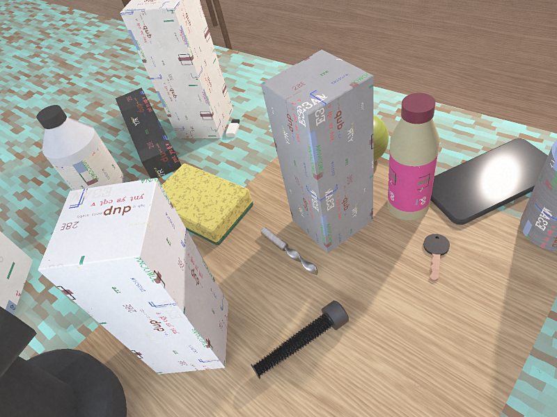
**Estimate depth: point [429, 242]. (Unit: centimetres) Number only.**
44.9

**From the camera's point of view, is the sponge at pixel [207, 202] more than 70 centimeters away?**
No

**Is the USB stick at pixel [232, 128] more than 100 centimeters from where the picture was taken?**
No

**I'd like the distance from the camera to point [221, 383]. (Unit: centimetres) Number only.**
39.3

**What distance separates the box at pixel [147, 134] from the camera, in centimetres? Number only.**
60.7

**Point [83, 398] is it farther from camera than point [514, 160]?**
No

**How far from the camera would you say point [31, 204] is, in centimetres? Number only.**
61.1

**Depth of point [184, 338] from the viewer, in centimetres? Number only.**
34.8

